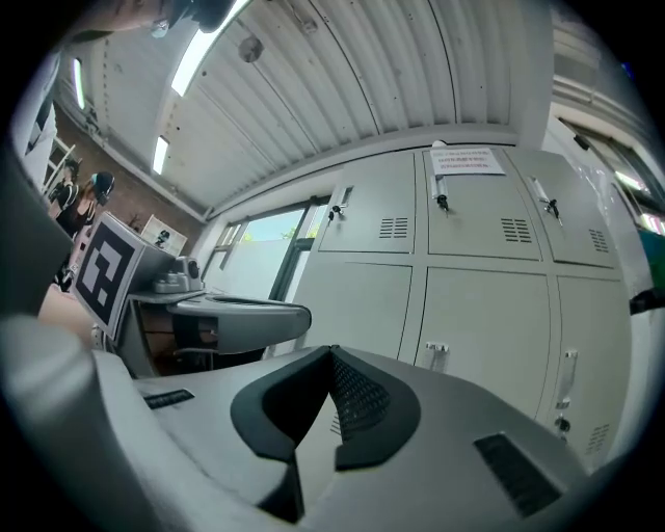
How much farther than the spot at pixel (458, 164) is the spot at pixel (328, 121) from the camera (centimetres)? No need to be exact. Digits only. 87
In this picture, how far from the camera is the spot at pixel (424, 217) (centimetres)? No need to be exact. Digits only. 34
How far is it from the spot at pixel (403, 155) over to the spot at pixel (328, 121) (centimetres)? No need to be exact. Digits only. 128
For my depth test, please say which of the spot at pixel (470, 307) and the spot at pixel (310, 227) is the farther object. spot at pixel (310, 227)
Give me the range from the camera to the spot at pixel (456, 276). Report lengths in centimetres. No need to be exact. Digits only. 25
From where this photo was taken, how far away is the spot at pixel (403, 155) (centimetres)? No need to be exact. Digits only. 47
